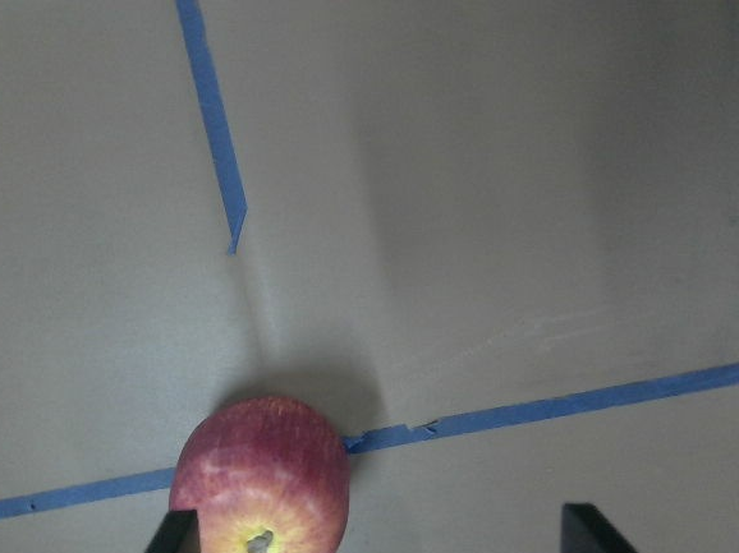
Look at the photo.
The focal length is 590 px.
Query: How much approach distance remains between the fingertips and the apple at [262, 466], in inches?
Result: 2.3 in
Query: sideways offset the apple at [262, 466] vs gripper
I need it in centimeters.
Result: 3.8 cm left
